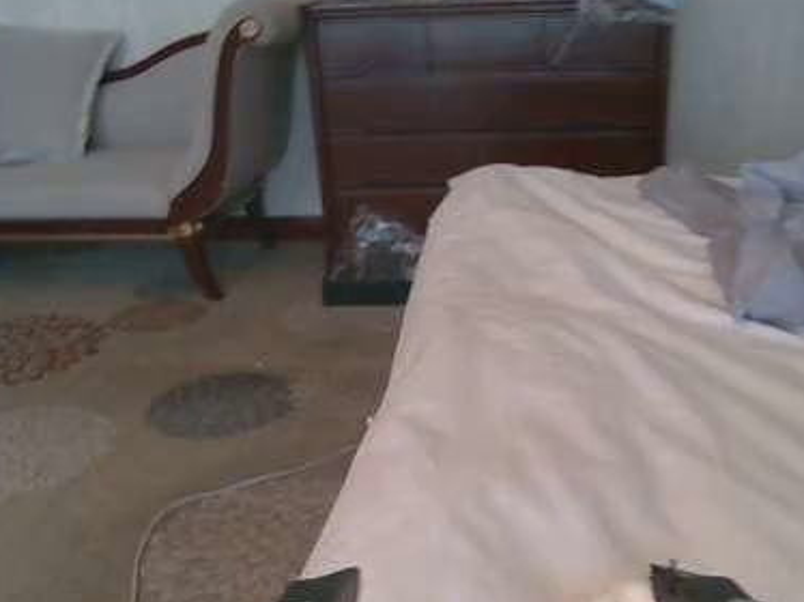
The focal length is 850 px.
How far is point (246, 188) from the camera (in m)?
2.864
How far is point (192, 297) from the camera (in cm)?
279.7
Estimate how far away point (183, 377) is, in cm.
223.1
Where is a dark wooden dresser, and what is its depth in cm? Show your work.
Pixel: (428, 91)
Edges: (317, 136), (666, 102)
Span in pixels = √((666 - 317)² + (136 - 102)²) = 351 px
Actual span ≈ 112.2 cm
Depth = focal length · actual span / span in pixels = 850 · 112.2 / 351 = 271.7 cm
